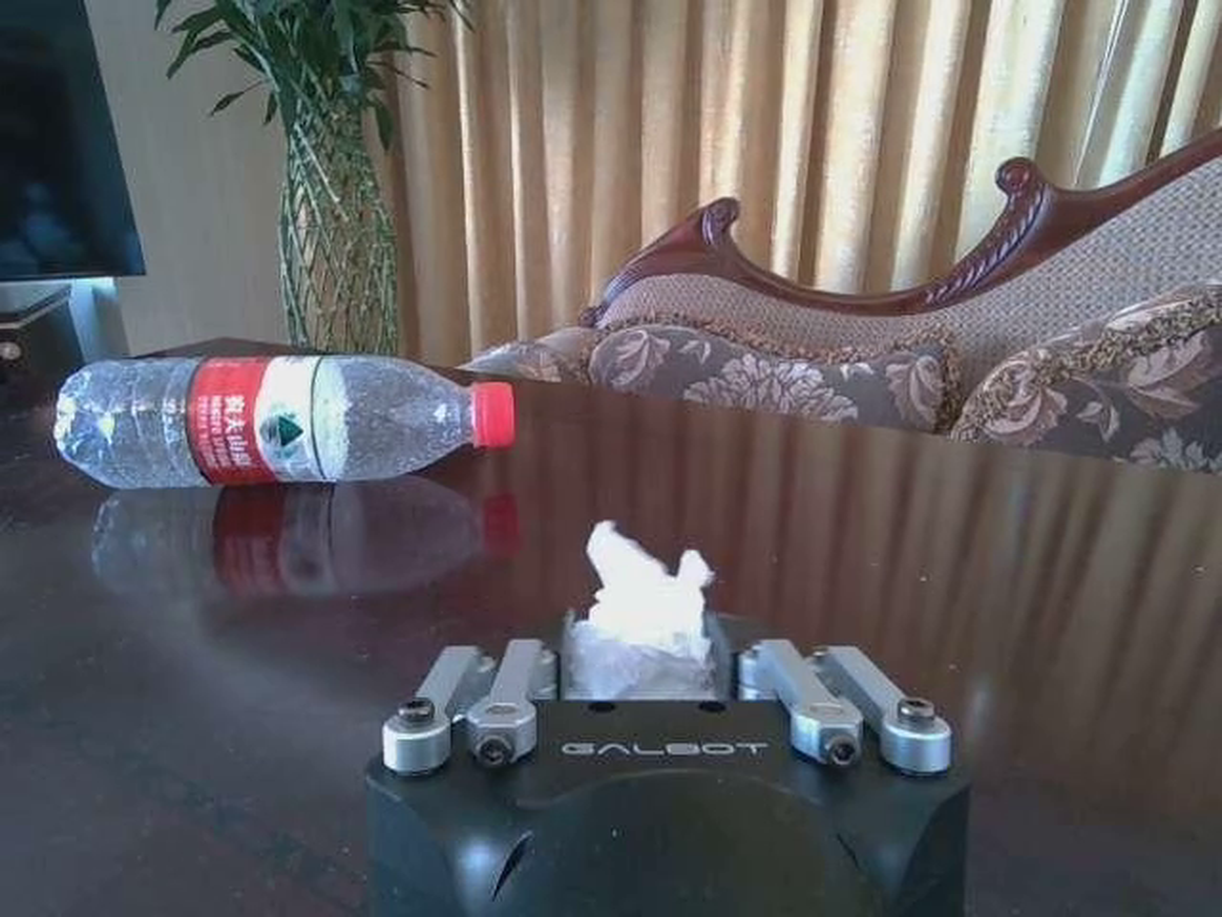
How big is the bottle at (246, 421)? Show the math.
True size: about 20.3 cm
Opposite edges: (56, 425), (512, 416)
Apparent size = sqrt((512 - 56)^2 + (425 - 416)^2) = 456 px
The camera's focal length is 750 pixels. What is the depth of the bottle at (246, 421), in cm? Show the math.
Distance from the camera = focal length * true size / apparent size = 750 * 20.3 / 456 = 33.4 cm
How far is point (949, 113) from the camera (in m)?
1.79
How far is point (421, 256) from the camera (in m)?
2.61
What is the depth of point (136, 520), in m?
0.33
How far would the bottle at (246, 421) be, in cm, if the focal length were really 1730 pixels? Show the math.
Distance from the camera = focal length * true size / apparent size = 1730 * 20.3 / 456 = 77.0 cm
